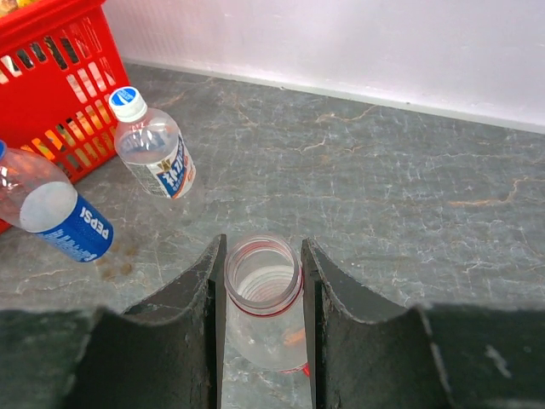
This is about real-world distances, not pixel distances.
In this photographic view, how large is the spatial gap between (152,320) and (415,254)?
1.341 ft

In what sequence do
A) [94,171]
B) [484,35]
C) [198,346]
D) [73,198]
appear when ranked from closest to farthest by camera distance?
[198,346] → [73,198] → [484,35] → [94,171]

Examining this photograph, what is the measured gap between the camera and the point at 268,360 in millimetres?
196

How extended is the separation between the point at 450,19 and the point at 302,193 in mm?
307

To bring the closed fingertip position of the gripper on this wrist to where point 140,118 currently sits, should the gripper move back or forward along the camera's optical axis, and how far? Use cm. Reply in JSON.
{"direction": "forward", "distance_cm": 17.8}

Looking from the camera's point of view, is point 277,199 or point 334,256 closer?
point 334,256

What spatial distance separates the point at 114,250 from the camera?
45.2cm

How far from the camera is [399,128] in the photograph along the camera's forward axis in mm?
528

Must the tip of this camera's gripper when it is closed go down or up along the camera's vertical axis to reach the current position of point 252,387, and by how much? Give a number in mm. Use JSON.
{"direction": "down", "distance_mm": 175}

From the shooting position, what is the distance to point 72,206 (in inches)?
12.50

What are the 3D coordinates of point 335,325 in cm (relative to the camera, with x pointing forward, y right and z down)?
(7.6, 1.5, 2.7)

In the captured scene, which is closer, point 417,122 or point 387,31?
point 387,31

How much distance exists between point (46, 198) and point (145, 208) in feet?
0.639

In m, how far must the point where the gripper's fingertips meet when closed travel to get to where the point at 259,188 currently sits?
0.341

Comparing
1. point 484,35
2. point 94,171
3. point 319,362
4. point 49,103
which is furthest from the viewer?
point 94,171

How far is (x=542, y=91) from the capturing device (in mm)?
480

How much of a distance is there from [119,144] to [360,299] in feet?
1.083

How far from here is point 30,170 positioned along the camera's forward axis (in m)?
0.277

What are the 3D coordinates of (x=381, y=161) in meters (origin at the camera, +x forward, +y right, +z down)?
(0.496, 0.164, -0.066)

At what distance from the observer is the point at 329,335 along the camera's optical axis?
0.083 m

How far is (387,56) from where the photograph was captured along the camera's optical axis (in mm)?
518

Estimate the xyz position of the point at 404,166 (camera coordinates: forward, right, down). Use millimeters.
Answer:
(488, 195, -57)

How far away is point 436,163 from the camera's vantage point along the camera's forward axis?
48.7cm

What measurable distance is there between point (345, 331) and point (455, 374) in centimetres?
3.3

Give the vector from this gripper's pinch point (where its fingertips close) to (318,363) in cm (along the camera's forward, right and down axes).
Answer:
(-4.8, 1.7, 3.0)

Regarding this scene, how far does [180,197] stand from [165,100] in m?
0.276

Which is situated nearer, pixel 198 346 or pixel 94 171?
pixel 198 346
